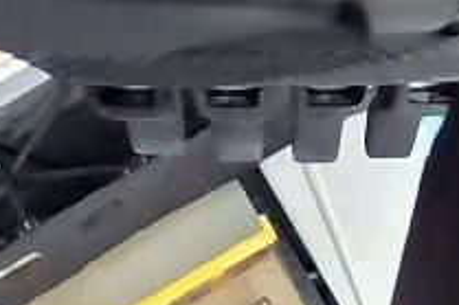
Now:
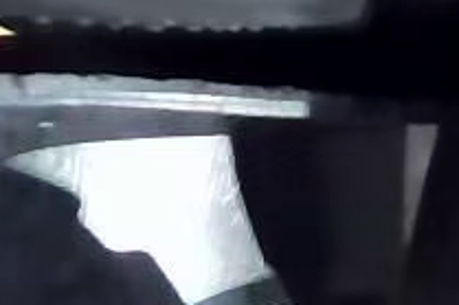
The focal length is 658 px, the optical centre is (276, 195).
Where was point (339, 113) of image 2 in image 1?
moved
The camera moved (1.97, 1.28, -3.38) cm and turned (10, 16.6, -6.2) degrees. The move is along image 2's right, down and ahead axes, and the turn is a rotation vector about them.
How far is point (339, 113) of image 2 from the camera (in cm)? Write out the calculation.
In image 1: it moved, so can't triangulate
Estimated depth: about 8.3 cm
